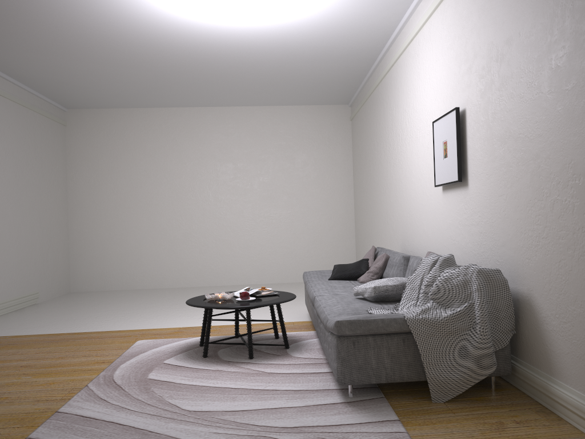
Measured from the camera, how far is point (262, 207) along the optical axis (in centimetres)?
915

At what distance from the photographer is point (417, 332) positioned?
2.96 meters

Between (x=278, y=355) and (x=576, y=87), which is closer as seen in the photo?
(x=576, y=87)

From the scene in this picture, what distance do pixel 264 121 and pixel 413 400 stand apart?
22.8 ft

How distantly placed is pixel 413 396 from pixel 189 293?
18.9 ft

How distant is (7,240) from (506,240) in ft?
21.1

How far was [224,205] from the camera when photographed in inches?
358

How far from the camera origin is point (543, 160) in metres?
2.79

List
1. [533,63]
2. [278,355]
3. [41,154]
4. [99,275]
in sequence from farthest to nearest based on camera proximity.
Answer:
[99,275], [41,154], [278,355], [533,63]

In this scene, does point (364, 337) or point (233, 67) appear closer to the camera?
point (364, 337)

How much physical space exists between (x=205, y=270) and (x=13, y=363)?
4.94 metres

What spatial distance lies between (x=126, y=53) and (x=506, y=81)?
4724 millimetres

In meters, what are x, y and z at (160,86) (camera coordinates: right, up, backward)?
(-2.30, 2.02, -7.64)

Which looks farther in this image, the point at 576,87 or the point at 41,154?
the point at 41,154

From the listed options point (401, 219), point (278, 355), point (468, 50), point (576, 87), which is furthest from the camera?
point (401, 219)

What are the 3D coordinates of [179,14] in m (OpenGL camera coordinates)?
(-1.34, 2.06, -5.08)

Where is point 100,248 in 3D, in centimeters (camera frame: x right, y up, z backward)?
(-375, -50, -892)

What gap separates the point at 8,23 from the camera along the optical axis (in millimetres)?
5164

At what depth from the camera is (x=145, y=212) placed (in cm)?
898

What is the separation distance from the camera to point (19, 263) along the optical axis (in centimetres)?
713

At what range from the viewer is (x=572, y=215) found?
2540mm

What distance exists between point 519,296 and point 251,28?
4.01 metres

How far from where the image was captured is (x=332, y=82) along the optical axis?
774cm
